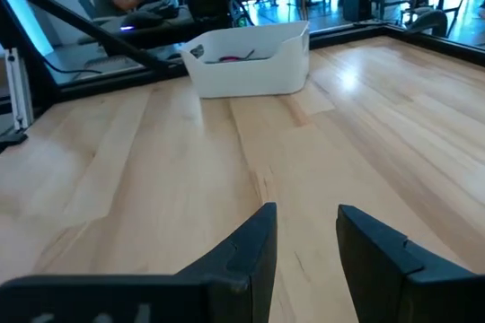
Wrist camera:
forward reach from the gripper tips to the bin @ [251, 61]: 35.1 centimetres
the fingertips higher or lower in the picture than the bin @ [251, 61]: Lower
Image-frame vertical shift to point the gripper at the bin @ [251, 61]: Up
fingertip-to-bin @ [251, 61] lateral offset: Left 5.7 centimetres
